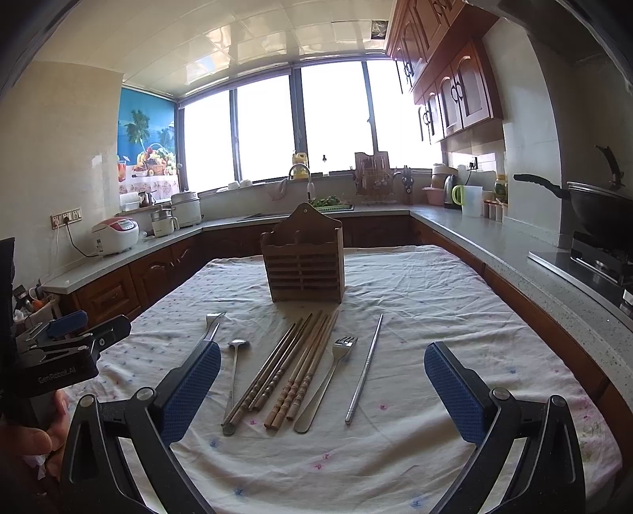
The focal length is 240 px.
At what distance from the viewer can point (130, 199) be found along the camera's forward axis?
56.21 inches

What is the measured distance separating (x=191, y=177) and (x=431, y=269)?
256.8cm

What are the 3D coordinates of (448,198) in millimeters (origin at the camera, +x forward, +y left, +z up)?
(1373, -822, 473)

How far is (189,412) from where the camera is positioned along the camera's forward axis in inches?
2.76

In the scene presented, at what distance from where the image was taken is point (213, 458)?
0.16 meters

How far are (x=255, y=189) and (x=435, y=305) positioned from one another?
1950 mm

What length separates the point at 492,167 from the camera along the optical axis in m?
1.12

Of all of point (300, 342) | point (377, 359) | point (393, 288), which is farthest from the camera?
point (393, 288)

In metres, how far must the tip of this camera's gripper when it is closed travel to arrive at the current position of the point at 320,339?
0.23

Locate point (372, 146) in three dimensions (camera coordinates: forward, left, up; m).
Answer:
(1.925, -0.450, 1.106)

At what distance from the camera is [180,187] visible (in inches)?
85.94

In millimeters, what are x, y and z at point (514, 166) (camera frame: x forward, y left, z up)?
(657, -746, 408)

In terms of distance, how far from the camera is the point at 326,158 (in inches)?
78.83

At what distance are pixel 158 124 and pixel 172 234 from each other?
134.5cm

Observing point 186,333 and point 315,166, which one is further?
point 315,166

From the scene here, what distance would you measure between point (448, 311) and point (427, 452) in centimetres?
26.9

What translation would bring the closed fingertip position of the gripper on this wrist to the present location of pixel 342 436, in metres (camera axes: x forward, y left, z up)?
(0.060, -0.018, -0.117)

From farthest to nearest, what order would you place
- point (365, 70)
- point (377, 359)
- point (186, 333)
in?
1. point (365, 70)
2. point (186, 333)
3. point (377, 359)

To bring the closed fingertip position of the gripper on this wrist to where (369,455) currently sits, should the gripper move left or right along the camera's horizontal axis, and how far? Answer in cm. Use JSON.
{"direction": "right", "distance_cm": 4.0}

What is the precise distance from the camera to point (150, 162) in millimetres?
1686

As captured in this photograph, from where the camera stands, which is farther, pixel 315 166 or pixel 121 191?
pixel 315 166

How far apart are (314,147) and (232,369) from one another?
2.11 m

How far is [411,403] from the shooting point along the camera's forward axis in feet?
0.71

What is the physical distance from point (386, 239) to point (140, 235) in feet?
5.74

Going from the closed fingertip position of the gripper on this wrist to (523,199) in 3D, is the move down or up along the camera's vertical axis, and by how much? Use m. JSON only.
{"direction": "up", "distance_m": 0.303}

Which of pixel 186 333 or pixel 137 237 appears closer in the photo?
pixel 186 333

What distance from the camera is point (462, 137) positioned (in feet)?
3.72
